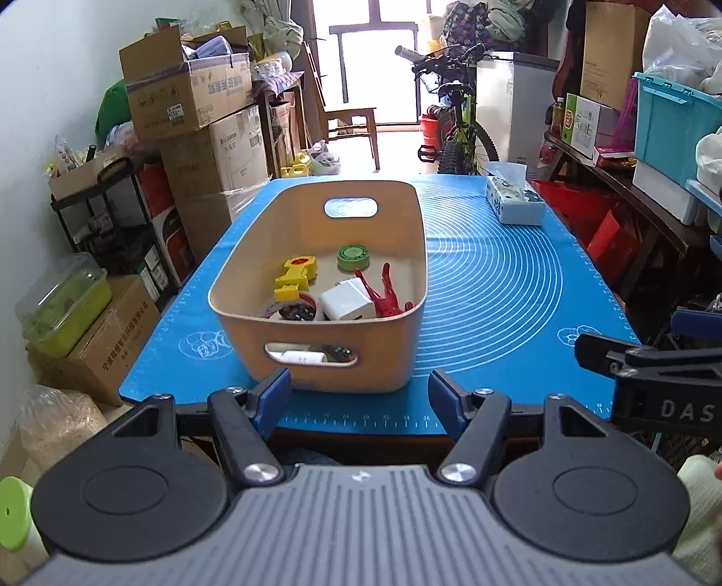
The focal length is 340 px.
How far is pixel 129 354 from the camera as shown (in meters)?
0.878

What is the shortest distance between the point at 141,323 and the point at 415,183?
953mm

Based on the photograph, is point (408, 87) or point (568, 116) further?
point (408, 87)

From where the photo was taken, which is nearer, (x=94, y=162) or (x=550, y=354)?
(x=550, y=354)

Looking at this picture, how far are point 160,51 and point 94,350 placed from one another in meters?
0.903

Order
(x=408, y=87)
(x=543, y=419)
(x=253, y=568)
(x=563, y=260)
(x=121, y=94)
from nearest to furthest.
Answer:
(x=253, y=568)
(x=543, y=419)
(x=563, y=260)
(x=121, y=94)
(x=408, y=87)

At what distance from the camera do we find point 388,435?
0.966 ft

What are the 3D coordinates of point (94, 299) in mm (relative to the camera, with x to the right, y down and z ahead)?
(-807, 15, 775)

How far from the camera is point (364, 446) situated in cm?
29.9

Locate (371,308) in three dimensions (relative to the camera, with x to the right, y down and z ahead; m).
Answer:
(0.009, 0.016, 0.364)

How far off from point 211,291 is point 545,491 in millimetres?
300

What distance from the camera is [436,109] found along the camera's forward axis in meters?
2.090

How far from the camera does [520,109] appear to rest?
4.317 feet

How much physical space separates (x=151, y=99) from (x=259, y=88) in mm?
524

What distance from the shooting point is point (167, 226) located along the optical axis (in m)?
1.140

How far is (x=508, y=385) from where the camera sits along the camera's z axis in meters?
0.324

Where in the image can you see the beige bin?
(336, 361)

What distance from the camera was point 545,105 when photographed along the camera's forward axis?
1.258 metres

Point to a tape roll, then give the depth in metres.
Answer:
(293,309), 0.412 metres
